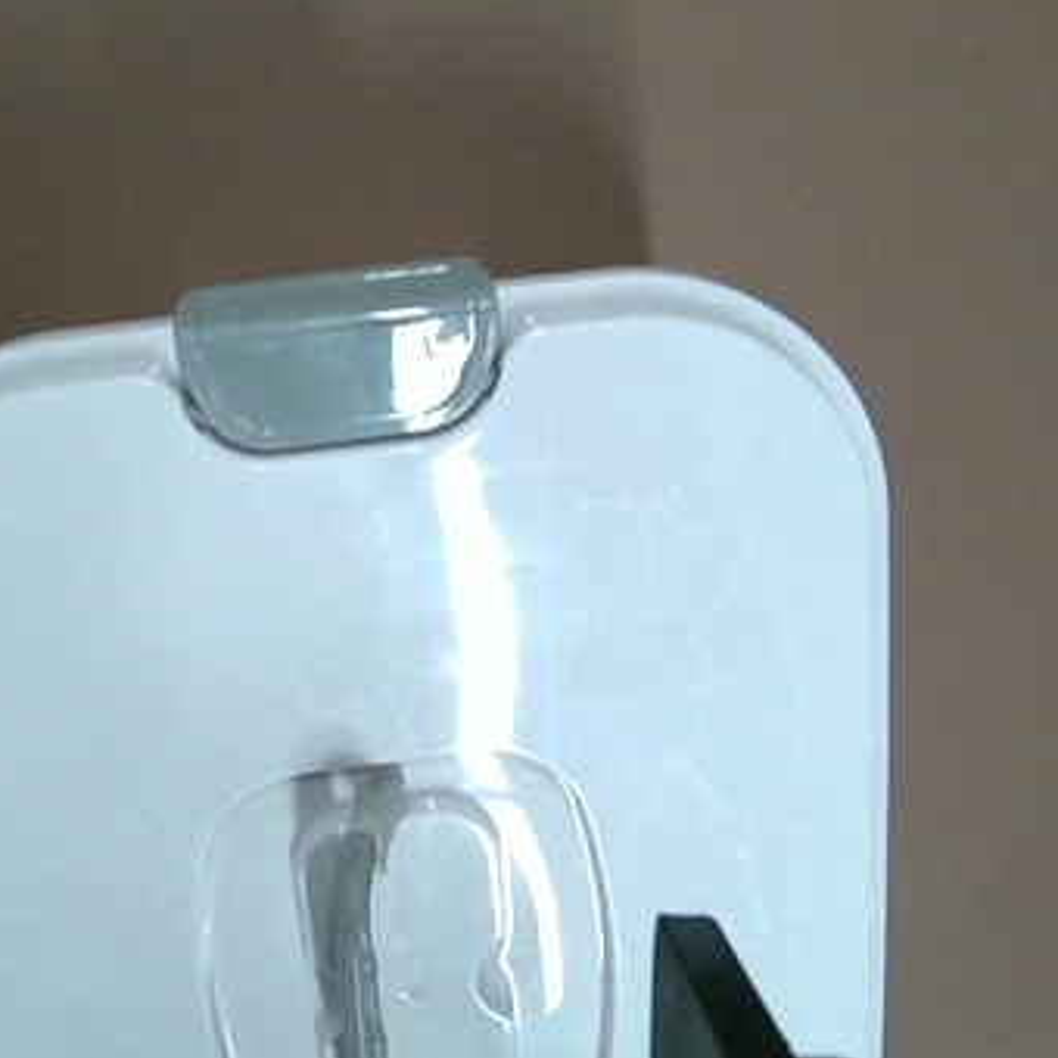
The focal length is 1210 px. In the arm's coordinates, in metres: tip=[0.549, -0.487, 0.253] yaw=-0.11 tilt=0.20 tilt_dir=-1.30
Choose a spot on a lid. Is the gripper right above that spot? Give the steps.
Lid: pixel (297, 776)
Spot straight below the gripper: (290, 678)
Offset right in the image ≈ 0.001 m
Offset up in the image ≈ -0.024 m
Image right, in the arm's axes = (cos(yaw), sin(yaw)) = (cos(-0.11), sin(-0.11)) = (0.994, -0.110)
Image up, in the arm's axes = (-sin(yaw), cos(yaw)) = (0.110, 0.994)
Move = offset right · image right + offset up · image up = 0.001 · (0.994, -0.110) + (-0.024) · (0.110, 0.994) = (-0.002, -0.024) m
Goal = tip + move = (0.549, -0.487) + (-0.002, -0.024) = (0.547, -0.511) m
Distance to move = √((-0.002)² + (-0.024)²) = 0.024 m
Lined up (within 0.02 m)? 0.024 ≥ 0.02, so no
